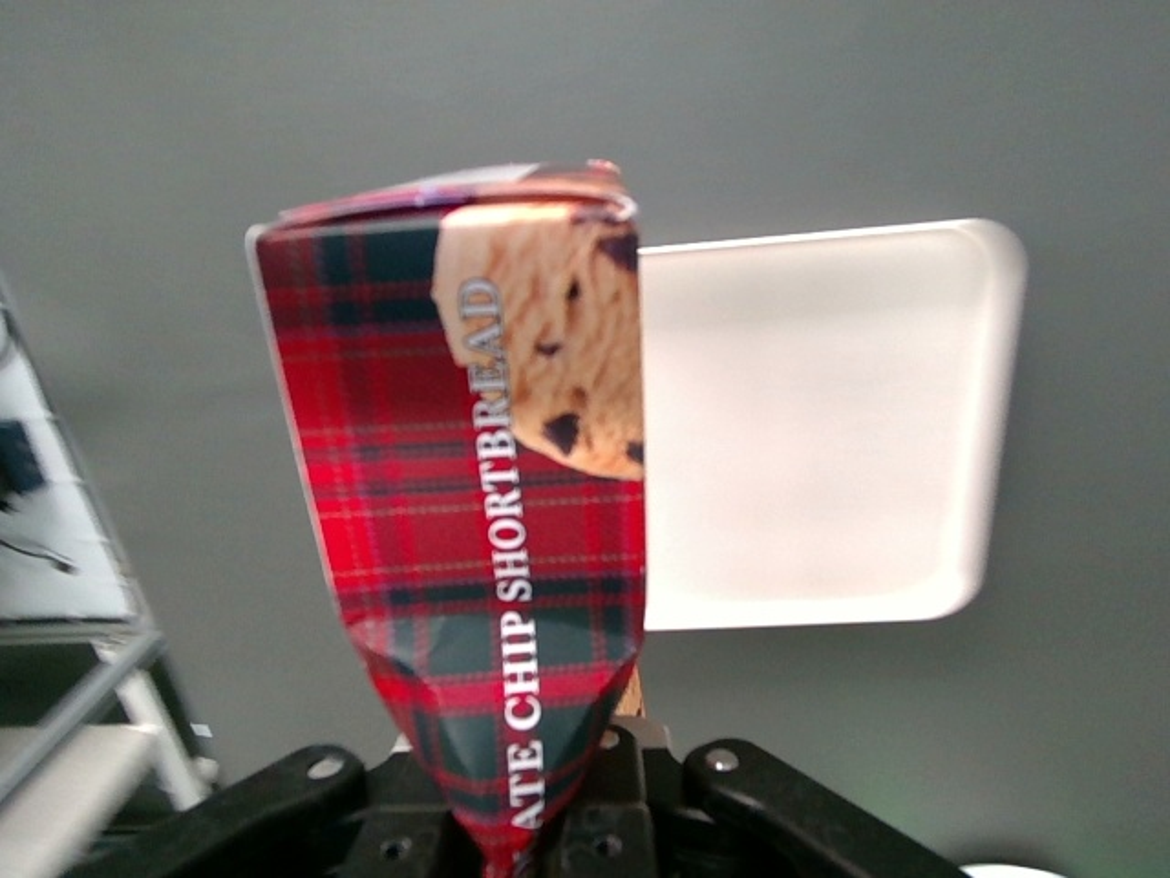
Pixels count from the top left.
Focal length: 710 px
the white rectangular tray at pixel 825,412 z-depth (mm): 428
